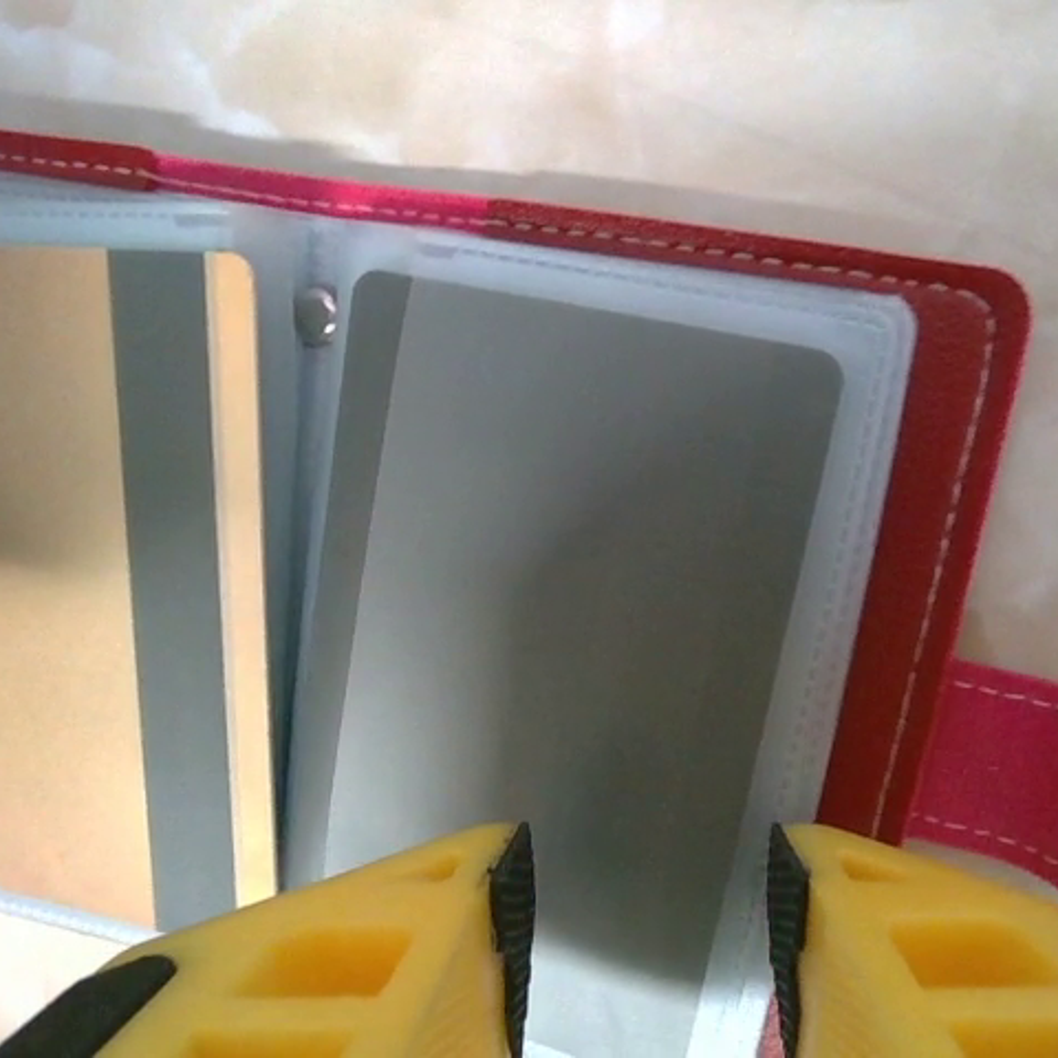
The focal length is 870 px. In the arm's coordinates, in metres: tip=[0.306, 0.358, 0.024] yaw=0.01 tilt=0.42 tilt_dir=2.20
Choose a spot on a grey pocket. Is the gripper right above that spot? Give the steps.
Grey pocket: at (580, 596)
Where the gripper would land: (659, 852)
Error right in the picture ~ -0.008 m
Error up in the picture ~ 0.029 m
Picture right, in the arm's axes = (cos(yaw), sin(yaw)) = (cos(0.01), sin(0.01)) = (1.000, 0.010)
Picture up, in the arm's axes = (-sin(yaw), cos(yaw)) = (-0.010, 1.000)
Move = error right * picture right + error up * picture up = -0.008 * (1.000, 0.010) + 0.029 * (-0.010, 1.000) = (-0.008, 0.029) m
New position = tip + move = (0.306, 0.358) + (-0.008, 0.029) = (0.298, 0.387) m
Distance to move = sqrt((-0.008)**2 + 0.029**2) = 0.030 m
Lined up (within 0.02 m)? 0.030 >= 0.02, so no
